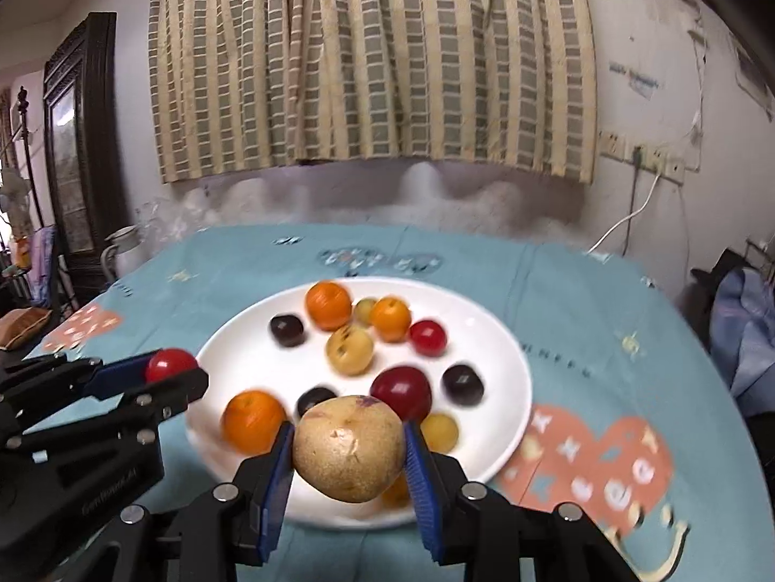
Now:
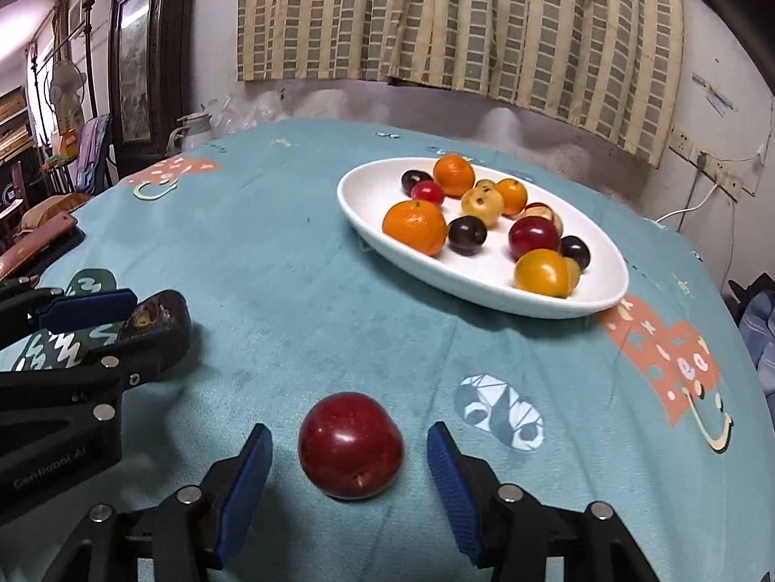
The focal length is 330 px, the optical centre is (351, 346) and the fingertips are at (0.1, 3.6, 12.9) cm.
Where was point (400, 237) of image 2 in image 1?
[237, 440]
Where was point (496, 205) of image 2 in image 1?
[360, 351]
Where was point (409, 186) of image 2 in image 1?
[277, 334]
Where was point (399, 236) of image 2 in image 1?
[236, 439]
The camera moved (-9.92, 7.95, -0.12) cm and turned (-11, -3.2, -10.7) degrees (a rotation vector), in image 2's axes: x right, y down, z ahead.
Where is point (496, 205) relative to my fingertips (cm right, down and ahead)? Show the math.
Match in image 1: (360, 351)
Lens distortion: too large to triangulate
Estimated depth: about 24.5 cm
Right of the camera: about 12.4 cm
Down from the camera: about -12.1 cm
From the fingertips = (right, down, depth) - fingertips = (12.4, -12.1, 24.5) - (0.1, 3.6, 12.9) = (12.3, -15.7, 11.6) cm
Between the fingers? no
